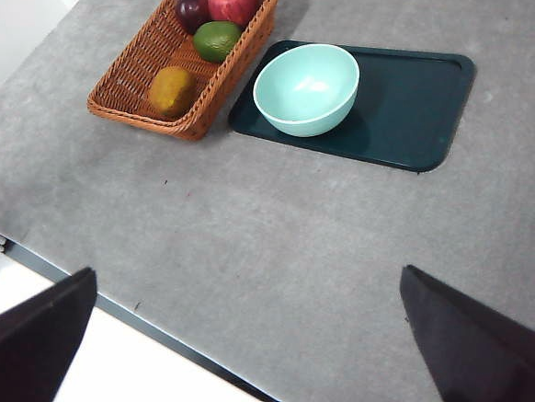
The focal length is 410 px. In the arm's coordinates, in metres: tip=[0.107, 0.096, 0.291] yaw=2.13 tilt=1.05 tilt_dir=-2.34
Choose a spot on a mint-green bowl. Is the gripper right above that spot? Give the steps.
Mint-green bowl: at (306, 89)
Where the gripper would land: below the picture
Offset right in the picture ≈ -0.022 m
Offset up in the picture ≈ 0.352 m
Picture right, in the arm's axes = (cos(yaw), sin(yaw)) = (cos(2.13), sin(2.13)) = (-0.531, 0.848)
Picture up, in the arm's axes = (-sin(yaw), cos(yaw)) = (-0.848, -0.531)
Move = offset right · picture right + offset up · picture up = -0.022 · (-0.531, 0.848) + 0.352 · (-0.848, -0.531) = (-0.287, -0.206) m
New position = tip + move = (0.107, 0.096) + (-0.287, -0.206) = (-0.180, -0.110) m
Length of the move = √((-0.287)² + (-0.206)²) = 0.353 m
Lined up (within 0.02 m)? 0.353 ≥ 0.02, so no
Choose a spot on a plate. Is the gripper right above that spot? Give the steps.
Plate: at (415, 99)
Where the gripper would land: below the picture
Offset right in the picture ≈ 0.097 m
Offset up in the picture ≈ 0.306 m
Picture right, in the arm's axes = (cos(yaw), sin(yaw)) = (cos(2.13), sin(2.13)) = (-0.531, 0.848)
Picture up, in the arm's axes = (-sin(yaw), cos(yaw)) = (-0.848, -0.531)
Move = offset right · picture right + offset up · picture up = 0.097 · (-0.531, 0.848) + 0.306 · (-0.848, -0.531) = (-0.311, -0.080) m
New position = tip + move = (0.107, 0.096) + (-0.311, -0.080) = (-0.204, 0.016) m
Length of the move = √((-0.311)² + (-0.080)²) = 0.321 m
Lined up (within 0.02 m)? 0.321 ≥ 0.02, so no
